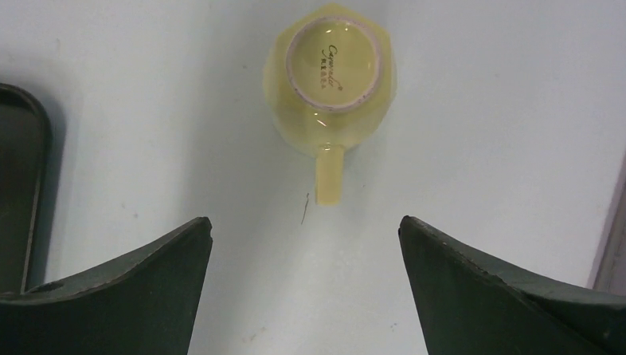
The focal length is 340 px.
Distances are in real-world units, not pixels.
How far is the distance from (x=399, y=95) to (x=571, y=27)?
150 mm

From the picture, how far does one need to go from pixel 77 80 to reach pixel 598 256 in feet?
1.510

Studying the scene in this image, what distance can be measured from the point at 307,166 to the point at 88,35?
206 mm

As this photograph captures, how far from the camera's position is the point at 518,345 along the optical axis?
0.068m

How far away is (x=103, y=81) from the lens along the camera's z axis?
10.78 inches

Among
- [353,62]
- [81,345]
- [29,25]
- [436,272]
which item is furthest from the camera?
[29,25]

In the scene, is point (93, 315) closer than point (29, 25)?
Yes

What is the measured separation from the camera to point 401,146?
281 millimetres

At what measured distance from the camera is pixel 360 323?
28.3 cm

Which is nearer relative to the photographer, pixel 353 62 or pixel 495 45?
pixel 353 62

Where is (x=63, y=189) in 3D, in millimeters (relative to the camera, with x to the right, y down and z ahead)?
(-205, 10, 275)

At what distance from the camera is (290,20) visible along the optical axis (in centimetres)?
27.6

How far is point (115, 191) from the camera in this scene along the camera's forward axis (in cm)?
27.6

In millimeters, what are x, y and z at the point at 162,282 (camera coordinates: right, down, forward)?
(-44, 30, 97)

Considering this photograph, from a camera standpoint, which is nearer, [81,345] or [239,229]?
[81,345]

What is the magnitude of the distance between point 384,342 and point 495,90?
227 millimetres

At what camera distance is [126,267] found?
0.284 ft

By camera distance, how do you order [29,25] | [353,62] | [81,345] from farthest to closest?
[29,25], [353,62], [81,345]

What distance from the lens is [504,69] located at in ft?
0.924

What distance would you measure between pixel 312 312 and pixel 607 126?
0.288m

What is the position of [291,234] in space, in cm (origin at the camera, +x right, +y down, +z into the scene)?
(-1.8, 4.7, 28.0)

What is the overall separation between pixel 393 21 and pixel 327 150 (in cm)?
14.7

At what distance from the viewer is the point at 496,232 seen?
285mm
